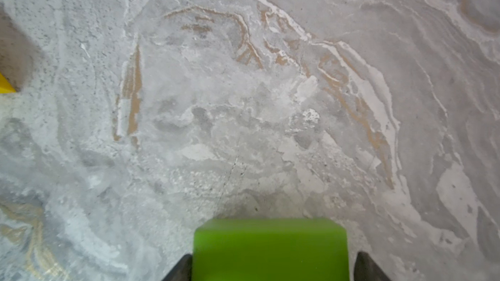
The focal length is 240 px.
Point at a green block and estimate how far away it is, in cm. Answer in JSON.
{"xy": [270, 267], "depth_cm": 8.9}
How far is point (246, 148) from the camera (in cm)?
13.0
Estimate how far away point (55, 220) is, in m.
0.120
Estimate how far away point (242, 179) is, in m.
0.127
